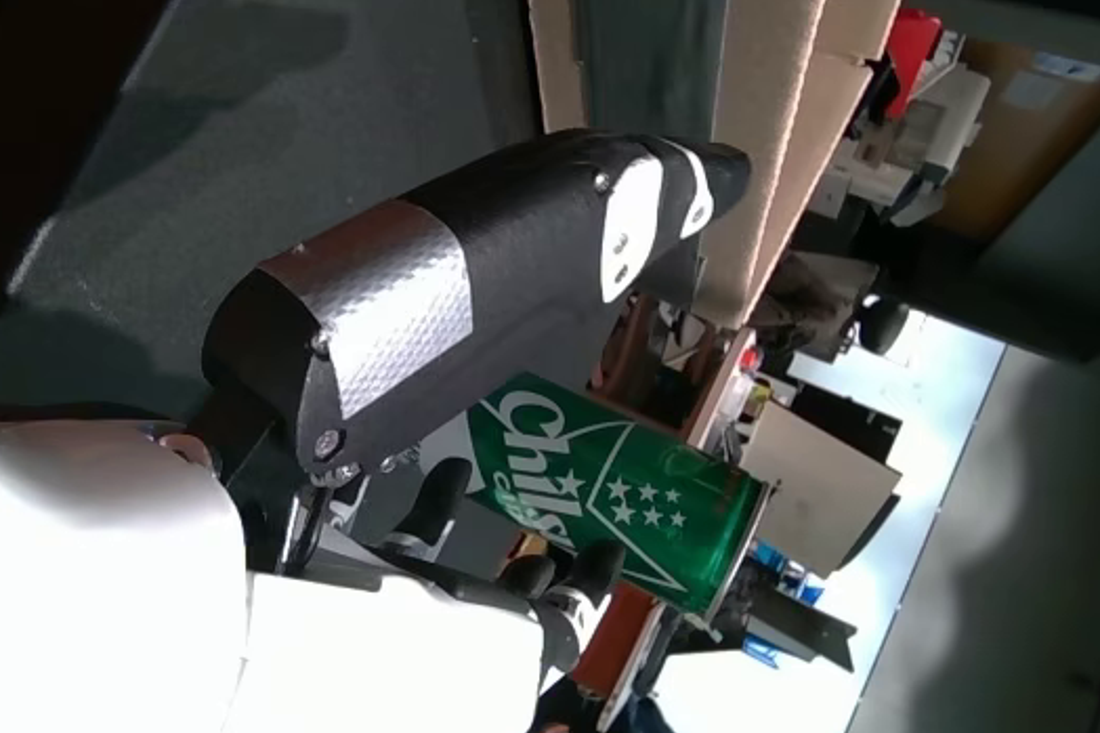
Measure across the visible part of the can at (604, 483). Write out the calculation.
Physical size ≈ 4.7 cm
Opposite edges: (573, 547), (635, 423)
Size in the image = sqrt((635 - 573)^2 + (547 - 423)^2) = 139 px
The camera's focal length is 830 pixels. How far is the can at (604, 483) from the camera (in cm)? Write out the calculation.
Distance = focal length * physical size / size in the image = 830 * 4.7 / 139 = 28.1 cm
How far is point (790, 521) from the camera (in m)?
2.037
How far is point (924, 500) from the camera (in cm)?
480.8
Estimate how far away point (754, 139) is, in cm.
26.9
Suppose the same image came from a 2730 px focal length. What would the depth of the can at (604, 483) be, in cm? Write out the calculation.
Distance = focal length * physical size / size in the image = 2730 * 4.7 / 139 = 92.3 cm
